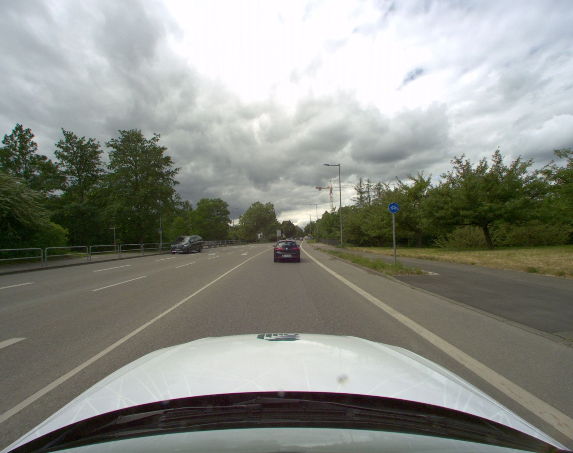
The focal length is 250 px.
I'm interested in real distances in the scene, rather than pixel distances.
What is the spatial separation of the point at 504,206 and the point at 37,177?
46.1m

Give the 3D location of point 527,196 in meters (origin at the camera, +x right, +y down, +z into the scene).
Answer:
(14.50, -1.74, 16.21)

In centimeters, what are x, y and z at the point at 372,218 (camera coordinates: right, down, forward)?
(846, -77, 2599)

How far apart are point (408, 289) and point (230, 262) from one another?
10.8 meters

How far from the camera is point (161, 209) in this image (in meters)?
31.0

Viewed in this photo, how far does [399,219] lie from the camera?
24044 mm

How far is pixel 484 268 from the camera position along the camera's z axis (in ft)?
33.2

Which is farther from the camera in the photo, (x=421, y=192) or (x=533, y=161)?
(x=421, y=192)

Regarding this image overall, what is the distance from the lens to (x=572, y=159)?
11219 mm

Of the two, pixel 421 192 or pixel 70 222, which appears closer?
pixel 421 192

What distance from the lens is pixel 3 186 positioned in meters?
13.6

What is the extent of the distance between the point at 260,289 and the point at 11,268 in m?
13.2

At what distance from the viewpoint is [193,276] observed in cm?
1006

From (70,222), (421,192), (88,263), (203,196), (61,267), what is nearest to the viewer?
(61,267)

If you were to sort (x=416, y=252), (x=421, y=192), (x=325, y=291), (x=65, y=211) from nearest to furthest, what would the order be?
(x=325, y=291), (x=416, y=252), (x=421, y=192), (x=65, y=211)

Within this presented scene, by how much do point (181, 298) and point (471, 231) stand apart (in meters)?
39.1

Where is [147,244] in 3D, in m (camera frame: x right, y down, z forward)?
(-19.76, 2.56, 35.11)

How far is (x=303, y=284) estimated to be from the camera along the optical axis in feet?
26.7

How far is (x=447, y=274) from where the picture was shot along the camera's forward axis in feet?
30.2

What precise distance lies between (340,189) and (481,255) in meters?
19.4

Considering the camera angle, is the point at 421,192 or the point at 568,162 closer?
the point at 568,162

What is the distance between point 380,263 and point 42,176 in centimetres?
3950

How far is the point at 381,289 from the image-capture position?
24.0 ft
